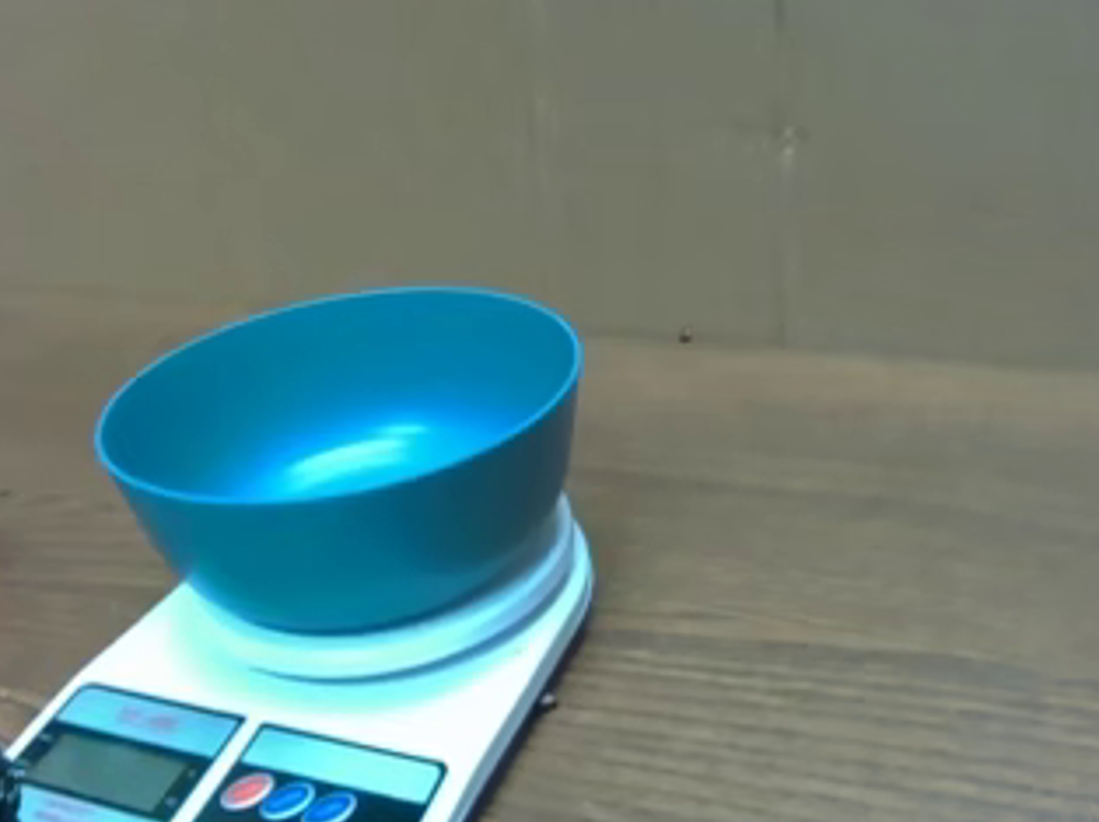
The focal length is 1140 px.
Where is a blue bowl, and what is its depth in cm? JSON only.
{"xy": [330, 445], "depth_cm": 47.0}
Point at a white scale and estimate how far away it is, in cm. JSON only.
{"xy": [253, 760], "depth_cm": 34.8}
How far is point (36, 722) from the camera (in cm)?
37.5
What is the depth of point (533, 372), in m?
0.439
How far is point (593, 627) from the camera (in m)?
0.428
